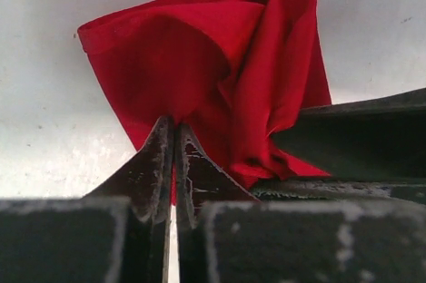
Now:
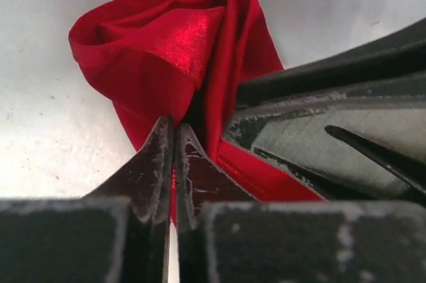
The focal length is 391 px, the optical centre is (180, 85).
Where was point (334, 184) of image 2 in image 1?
hidden
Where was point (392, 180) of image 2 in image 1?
hidden
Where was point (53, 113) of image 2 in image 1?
[42, 144]
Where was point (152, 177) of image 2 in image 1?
on the gripper
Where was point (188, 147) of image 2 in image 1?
on the gripper
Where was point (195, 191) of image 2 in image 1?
on the gripper
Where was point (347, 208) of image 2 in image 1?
on the gripper
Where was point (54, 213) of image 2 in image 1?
on the gripper
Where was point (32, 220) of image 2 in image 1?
on the gripper
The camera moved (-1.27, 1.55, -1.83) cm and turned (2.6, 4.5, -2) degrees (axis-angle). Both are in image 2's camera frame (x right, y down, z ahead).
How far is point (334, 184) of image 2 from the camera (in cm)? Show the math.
In image 1: hidden, so can't triangulate
Depth ≈ 14.1 cm
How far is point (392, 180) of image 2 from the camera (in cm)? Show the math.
In image 1: hidden, so can't triangulate
Depth ≈ 13.4 cm
